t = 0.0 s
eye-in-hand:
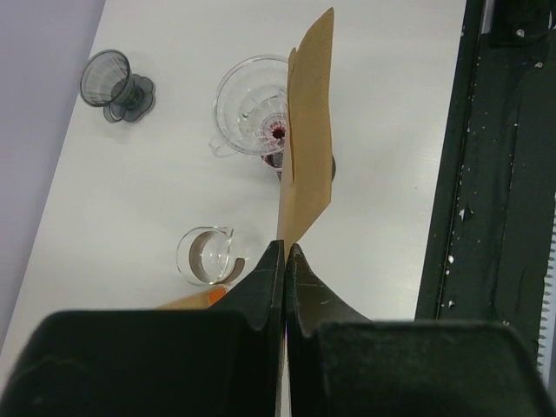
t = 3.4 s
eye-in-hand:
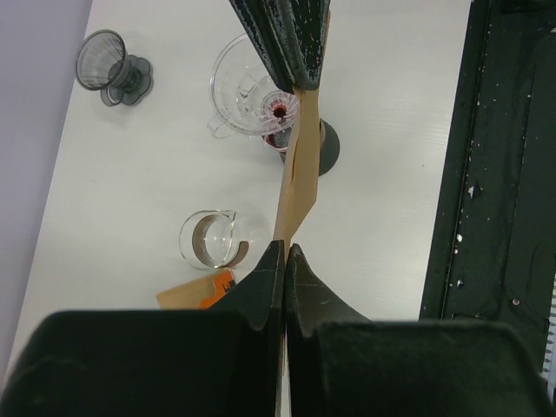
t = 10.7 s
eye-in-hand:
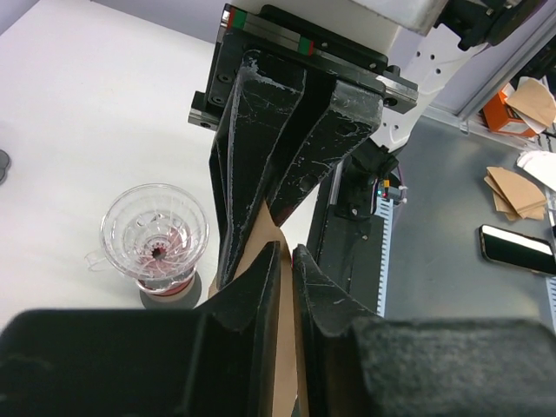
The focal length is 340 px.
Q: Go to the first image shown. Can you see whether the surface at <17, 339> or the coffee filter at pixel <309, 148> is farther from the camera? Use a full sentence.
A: Of the surface at <17, 339> and the coffee filter at pixel <309, 148>, the one with the larger depth is the surface at <17, 339>.
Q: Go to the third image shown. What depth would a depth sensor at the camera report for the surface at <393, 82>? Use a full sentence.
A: Along the camera's viewing axis, the surface at <393, 82> is 13.1cm out.
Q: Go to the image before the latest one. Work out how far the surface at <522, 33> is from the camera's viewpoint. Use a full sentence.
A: From the lens, the surface at <522, 33> is about 44.6cm away.
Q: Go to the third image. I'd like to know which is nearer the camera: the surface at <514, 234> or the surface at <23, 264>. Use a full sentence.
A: Of the surface at <514, 234> and the surface at <23, 264>, the shallower in depth is the surface at <23, 264>.
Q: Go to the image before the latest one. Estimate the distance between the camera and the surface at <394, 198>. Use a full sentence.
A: The range from the camera to the surface at <394, 198> is 47.6cm.
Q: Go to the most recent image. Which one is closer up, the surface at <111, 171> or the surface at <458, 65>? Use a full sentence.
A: Weighing the surface at <111, 171> against the surface at <458, 65> for camera distance, the nearer is the surface at <458, 65>.
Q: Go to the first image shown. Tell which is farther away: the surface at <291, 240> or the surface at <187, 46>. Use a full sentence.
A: Of the surface at <291, 240> and the surface at <187, 46>, the more remote from the camera is the surface at <187, 46>.
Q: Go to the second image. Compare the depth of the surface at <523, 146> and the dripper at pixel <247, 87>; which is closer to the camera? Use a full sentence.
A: Depth-wise, of the surface at <523, 146> and the dripper at pixel <247, 87>, the nearer is the dripper at pixel <247, 87>.
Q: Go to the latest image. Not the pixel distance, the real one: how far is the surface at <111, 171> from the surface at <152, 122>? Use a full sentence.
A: The Euclidean distance from the surface at <111, 171> to the surface at <152, 122> measures 13.3cm.
